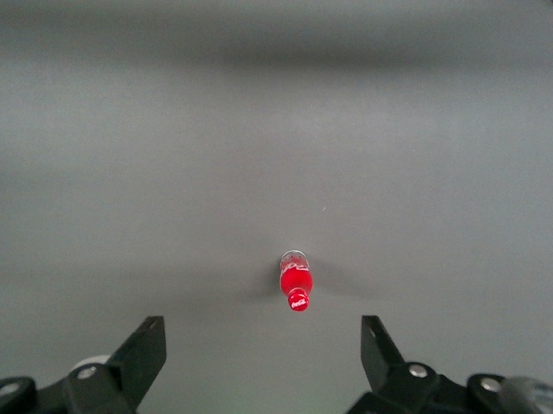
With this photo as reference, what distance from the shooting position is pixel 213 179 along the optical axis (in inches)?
24.47

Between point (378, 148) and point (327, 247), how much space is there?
0.203m

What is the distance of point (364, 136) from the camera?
0.612m

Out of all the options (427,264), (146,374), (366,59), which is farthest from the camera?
(427,264)

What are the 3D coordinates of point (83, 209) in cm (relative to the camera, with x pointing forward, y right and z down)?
(62.9, -36.2, 0.9)

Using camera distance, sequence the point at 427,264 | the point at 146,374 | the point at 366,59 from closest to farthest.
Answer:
1. the point at 146,374
2. the point at 366,59
3. the point at 427,264

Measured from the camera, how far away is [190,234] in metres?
0.635

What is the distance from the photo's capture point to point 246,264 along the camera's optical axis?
25.28 inches

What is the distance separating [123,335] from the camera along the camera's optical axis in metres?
0.682

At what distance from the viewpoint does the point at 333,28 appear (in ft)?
1.913

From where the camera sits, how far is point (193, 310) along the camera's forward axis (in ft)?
2.155

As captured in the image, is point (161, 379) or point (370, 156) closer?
point (370, 156)

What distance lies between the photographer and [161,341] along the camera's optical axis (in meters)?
0.140

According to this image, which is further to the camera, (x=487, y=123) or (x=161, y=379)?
(x=161, y=379)

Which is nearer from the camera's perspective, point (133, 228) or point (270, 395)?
point (133, 228)

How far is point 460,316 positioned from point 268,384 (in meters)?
0.400

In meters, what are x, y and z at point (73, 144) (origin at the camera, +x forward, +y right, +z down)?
(0.612, -0.369, -0.107)

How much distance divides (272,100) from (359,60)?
163 mm

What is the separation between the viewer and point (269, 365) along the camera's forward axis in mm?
678

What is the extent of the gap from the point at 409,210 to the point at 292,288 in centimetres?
26.8

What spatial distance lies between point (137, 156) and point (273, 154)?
242 millimetres

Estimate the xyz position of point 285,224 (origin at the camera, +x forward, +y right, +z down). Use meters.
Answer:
(0.635, 0.007, 0.037)

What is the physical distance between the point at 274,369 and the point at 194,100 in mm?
534
